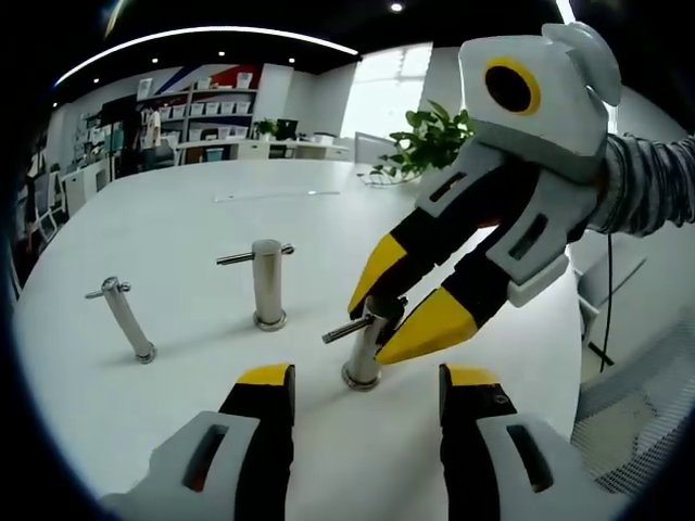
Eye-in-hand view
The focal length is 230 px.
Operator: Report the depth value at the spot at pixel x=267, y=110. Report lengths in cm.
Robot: 394.6cm
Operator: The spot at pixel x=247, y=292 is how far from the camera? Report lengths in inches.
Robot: 7.3in
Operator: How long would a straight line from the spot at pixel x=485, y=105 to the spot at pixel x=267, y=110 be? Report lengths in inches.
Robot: 219.2in
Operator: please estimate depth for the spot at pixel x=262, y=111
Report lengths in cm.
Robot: 388.4cm
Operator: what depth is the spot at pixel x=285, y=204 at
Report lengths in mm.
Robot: 396mm
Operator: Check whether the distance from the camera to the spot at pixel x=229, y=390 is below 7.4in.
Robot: yes
